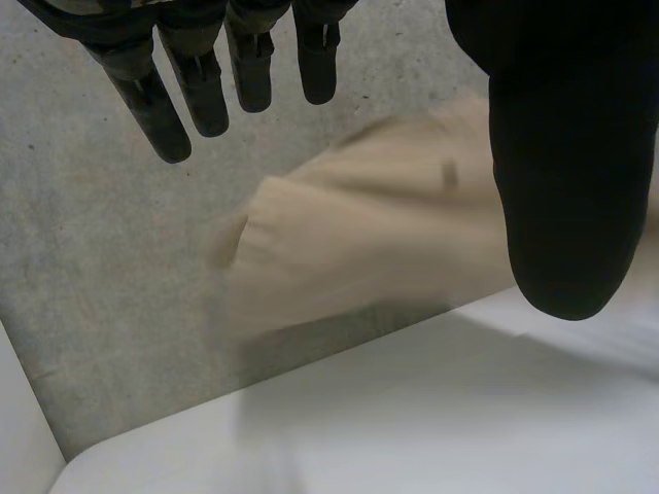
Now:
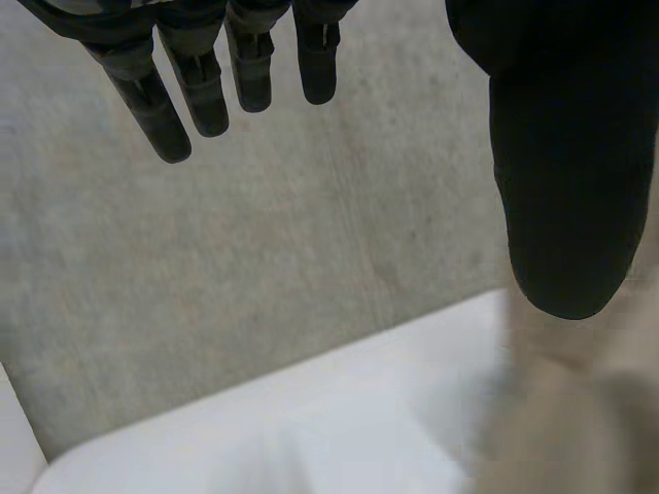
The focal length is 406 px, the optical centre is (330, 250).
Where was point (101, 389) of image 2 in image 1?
[115, 391]
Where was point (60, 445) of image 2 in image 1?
[77, 444]
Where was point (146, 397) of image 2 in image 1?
[158, 399]
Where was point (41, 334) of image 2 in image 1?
[59, 340]
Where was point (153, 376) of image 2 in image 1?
[164, 378]
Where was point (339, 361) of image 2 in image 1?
[341, 365]
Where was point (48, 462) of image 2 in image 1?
[66, 460]
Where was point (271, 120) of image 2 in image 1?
[276, 135]
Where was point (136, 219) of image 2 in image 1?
[148, 230]
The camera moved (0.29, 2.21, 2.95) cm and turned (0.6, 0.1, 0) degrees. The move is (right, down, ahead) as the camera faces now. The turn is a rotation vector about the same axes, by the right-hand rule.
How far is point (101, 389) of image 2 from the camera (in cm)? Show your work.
Same point in image 1: (115, 391)
Lens distortion: small
Without the rotation = (115, 391) rotated by (-0.6, -0.1, 0) degrees = (113, 396)
Disparity in x = 113 − 101 = 12 px
Pixels from centre = 113 − 330 = -217 px
Depth = (focal length × move right − pixels from centre × move ahead) / disparity = (406 × 0.29 − (-217) × 2.95) / 12 = (117.74 − (-640.15)) / 12 = 757.89 / 12 = 63.2 cm
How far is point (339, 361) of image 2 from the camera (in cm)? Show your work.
Same point in image 1: (341, 365)
Lens distortion: small
Without the rotation = (341, 365) rotated by (-0.6, -0.1, 0) degrees = (340, 370)
Disparity in y = 370 − 361 = 9 px, too small to triangulate
Estimated depth ≈ 66.5 cm
